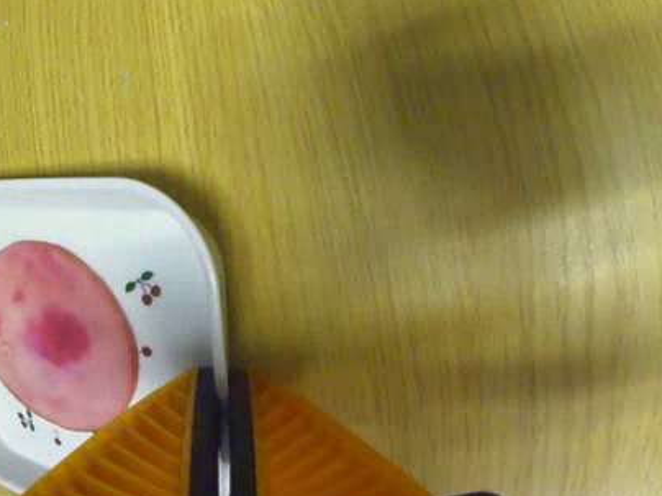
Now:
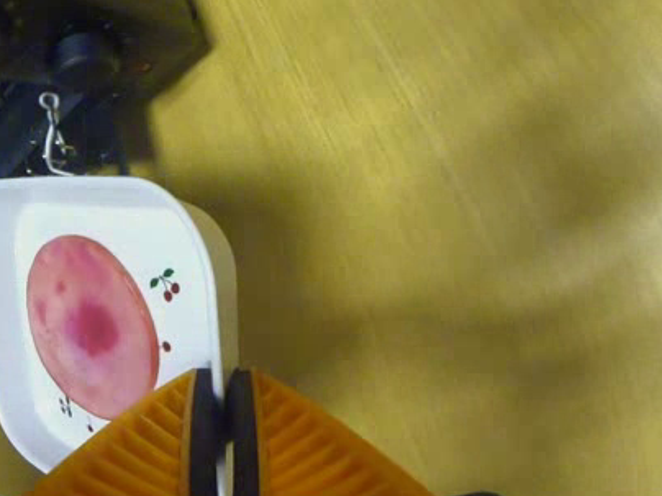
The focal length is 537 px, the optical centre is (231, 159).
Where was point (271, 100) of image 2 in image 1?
out of view
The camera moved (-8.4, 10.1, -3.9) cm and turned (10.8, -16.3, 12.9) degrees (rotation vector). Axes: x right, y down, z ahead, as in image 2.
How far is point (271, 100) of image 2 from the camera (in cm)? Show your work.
Same point in image 1: out of view, so can't triangulate
Depth by eye ≈ 29.7 cm
